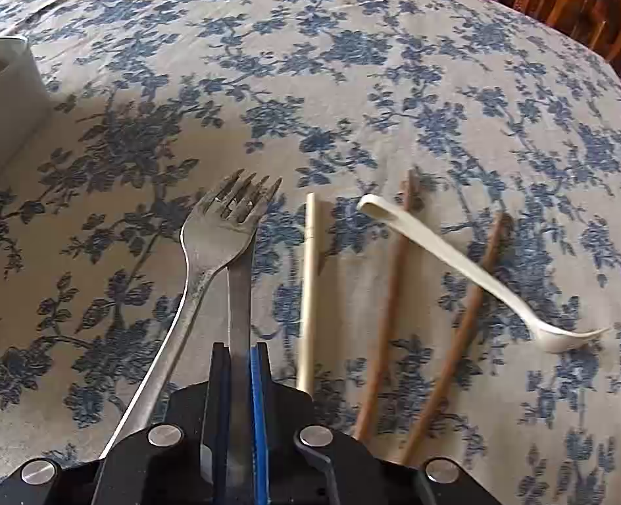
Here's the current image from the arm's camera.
Roughly how much farther back than the point at (x=303, y=128) is the point at (x=330, y=7)? Reply in plain English. Something like 10.8 centimeters.
How far is the point at (x=86, y=111) from me, looking through this camera? Reply in plain English. Maybe 22.6 centimeters.
which one is more distant the point at (x=391, y=399) or the point at (x=304, y=83)
Reply in plain English. The more distant is the point at (x=304, y=83).
The point at (x=586, y=298) or the point at (x=548, y=26), farther from camera? Reply in plain English. It's the point at (x=548, y=26).
